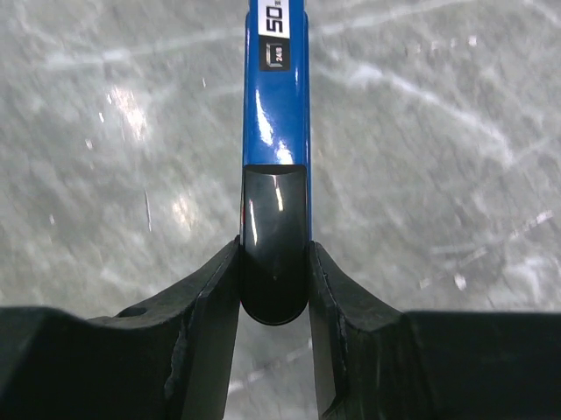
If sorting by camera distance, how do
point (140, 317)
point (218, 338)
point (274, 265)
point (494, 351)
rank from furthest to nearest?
1. point (274, 265)
2. point (218, 338)
3. point (140, 317)
4. point (494, 351)

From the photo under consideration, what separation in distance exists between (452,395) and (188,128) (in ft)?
0.572

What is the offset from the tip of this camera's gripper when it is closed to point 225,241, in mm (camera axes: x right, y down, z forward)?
(-27, -1, 32)

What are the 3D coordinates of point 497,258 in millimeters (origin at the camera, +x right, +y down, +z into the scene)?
(112, 27, 182)

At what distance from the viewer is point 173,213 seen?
18.0 cm

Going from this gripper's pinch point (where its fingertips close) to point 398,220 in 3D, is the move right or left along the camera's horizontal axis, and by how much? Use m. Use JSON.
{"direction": "right", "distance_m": 0.064}

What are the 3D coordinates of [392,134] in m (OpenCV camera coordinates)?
(0.055, -0.039, 0.181)

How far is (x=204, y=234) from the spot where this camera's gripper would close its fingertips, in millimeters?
49

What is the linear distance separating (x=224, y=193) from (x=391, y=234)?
3.54 inches

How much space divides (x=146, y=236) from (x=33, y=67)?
0.107 m

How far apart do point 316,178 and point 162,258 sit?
0.091 metres

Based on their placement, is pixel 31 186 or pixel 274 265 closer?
pixel 274 265

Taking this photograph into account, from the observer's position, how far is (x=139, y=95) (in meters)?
0.180

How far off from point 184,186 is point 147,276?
0.051 m

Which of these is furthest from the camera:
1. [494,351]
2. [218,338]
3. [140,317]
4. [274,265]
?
[274,265]

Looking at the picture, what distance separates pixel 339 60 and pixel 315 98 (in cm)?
2.4

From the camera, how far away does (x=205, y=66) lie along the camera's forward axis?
18.0cm

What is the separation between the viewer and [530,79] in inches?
7.14

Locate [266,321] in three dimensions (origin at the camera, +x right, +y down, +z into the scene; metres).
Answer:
(-0.008, 0.044, 0.132)

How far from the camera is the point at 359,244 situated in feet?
0.595

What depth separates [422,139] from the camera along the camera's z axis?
0.594ft

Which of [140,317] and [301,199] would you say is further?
[301,199]

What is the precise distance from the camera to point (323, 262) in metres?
0.118

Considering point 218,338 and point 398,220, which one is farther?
point 398,220

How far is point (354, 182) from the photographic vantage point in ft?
0.594

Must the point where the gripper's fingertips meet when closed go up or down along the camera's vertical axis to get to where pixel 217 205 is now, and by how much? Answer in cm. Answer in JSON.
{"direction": "up", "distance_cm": 2.0}

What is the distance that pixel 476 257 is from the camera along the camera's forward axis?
0.597 feet
